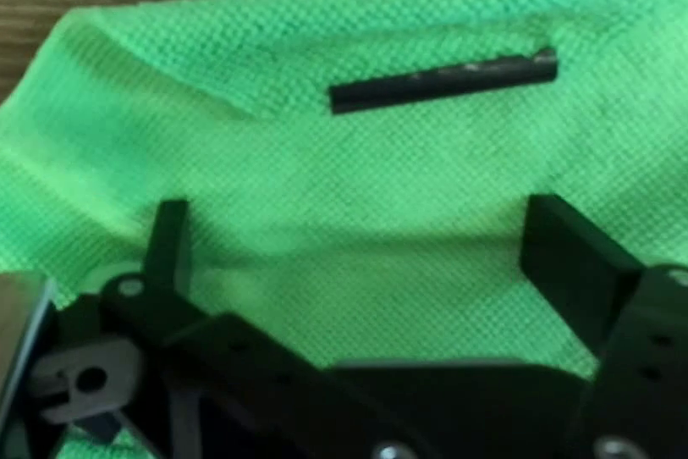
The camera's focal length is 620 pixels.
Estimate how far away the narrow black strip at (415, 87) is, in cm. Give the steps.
True span ≈ 5.4 cm
Endpoints: (329, 103), (558, 62)
Span in pixels = sqrt((558 - 329)^2 + (103 - 62)^2) = 233 px
Distance = focal length * true span / span in pixels = 620 * 5.4 / 233 = 14.4 cm
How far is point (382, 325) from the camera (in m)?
0.16
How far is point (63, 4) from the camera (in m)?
0.15
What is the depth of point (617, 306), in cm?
12.3
